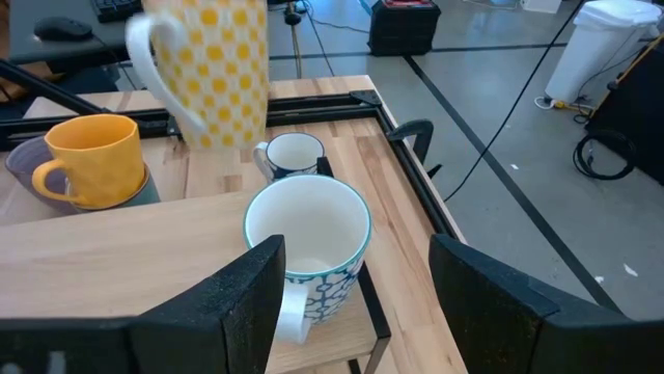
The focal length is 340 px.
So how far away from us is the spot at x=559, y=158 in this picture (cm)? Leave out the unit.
189.8

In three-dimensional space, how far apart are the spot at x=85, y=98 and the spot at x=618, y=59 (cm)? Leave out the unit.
283.0

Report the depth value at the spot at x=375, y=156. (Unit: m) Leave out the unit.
0.670

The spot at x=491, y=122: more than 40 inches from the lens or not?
Yes

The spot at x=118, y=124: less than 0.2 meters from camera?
No

